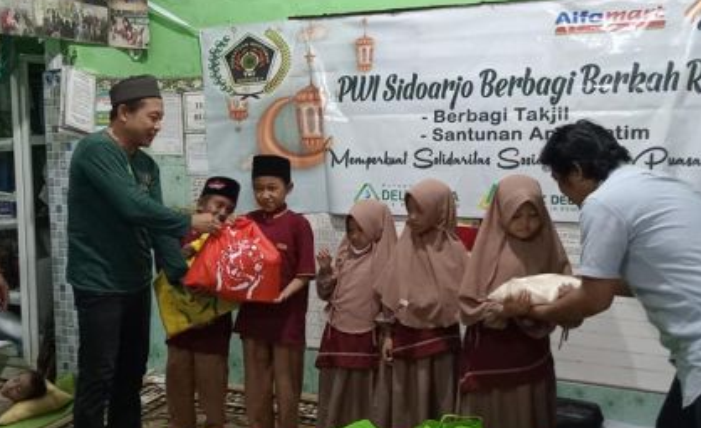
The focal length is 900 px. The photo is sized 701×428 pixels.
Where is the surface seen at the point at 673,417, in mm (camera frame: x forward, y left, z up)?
(2327, -831, -523)

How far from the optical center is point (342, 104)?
398 centimetres

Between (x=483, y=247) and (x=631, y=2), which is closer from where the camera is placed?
(x=483, y=247)

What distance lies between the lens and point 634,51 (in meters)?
3.43

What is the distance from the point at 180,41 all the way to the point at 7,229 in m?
1.29

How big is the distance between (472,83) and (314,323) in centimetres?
129

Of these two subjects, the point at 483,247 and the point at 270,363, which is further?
the point at 270,363

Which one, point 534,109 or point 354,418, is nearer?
point 354,418

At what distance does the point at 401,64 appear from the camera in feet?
12.6

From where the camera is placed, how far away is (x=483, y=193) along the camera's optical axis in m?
3.73

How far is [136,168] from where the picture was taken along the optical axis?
2.93 meters

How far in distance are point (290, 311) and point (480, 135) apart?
1.13m

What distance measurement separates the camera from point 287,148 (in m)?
4.09

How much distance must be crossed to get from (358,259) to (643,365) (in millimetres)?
1270

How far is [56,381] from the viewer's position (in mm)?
4250

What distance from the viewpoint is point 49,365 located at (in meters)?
4.28

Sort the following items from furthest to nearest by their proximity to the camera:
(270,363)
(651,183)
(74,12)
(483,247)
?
(74,12), (270,363), (483,247), (651,183)

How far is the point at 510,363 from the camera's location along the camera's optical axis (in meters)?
2.65

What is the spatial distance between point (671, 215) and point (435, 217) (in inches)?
40.7

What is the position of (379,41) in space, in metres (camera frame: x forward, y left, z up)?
(3.88, -0.12, 0.73)

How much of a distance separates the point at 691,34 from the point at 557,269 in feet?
3.91

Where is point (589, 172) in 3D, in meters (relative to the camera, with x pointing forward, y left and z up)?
(2.14, -0.56, 0.10)

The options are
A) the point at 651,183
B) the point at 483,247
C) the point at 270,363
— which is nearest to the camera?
the point at 651,183
